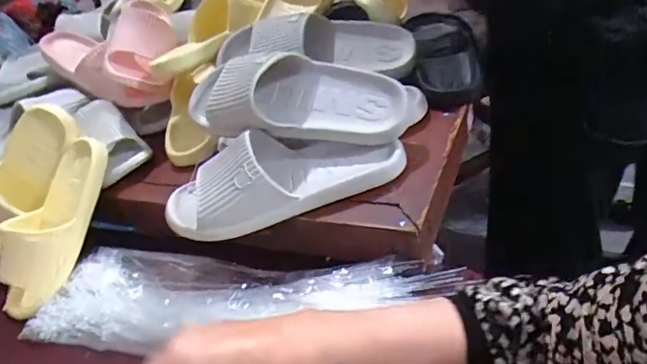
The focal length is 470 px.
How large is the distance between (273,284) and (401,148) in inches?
8.26

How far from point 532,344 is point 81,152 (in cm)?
58.8

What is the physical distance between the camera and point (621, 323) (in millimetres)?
280

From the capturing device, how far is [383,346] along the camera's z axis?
12.29 inches

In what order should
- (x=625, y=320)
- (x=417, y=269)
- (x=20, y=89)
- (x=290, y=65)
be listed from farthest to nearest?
(x=20, y=89) > (x=290, y=65) > (x=417, y=269) > (x=625, y=320)

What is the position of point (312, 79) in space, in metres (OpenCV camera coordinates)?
(-0.013, -0.127, 0.575)

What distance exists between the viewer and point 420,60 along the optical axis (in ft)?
2.220

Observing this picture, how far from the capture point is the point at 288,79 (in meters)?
0.571

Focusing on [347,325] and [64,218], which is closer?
[347,325]

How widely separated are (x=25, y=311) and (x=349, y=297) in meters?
0.446

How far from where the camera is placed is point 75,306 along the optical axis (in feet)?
1.866

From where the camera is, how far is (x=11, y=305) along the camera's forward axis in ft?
2.002

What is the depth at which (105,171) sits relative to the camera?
641mm

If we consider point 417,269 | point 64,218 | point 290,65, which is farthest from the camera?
point 64,218

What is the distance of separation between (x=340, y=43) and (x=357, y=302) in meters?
0.364

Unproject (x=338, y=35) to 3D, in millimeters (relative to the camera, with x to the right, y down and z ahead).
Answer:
(21, -204, 651)

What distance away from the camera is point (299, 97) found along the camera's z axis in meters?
0.583

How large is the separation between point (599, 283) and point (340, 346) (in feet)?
0.587

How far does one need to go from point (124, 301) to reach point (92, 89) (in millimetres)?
380

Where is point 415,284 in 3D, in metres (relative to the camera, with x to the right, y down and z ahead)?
(0.093, 0.103, 0.468)

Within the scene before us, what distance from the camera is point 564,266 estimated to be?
133.2cm

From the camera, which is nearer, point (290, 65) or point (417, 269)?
point (417, 269)
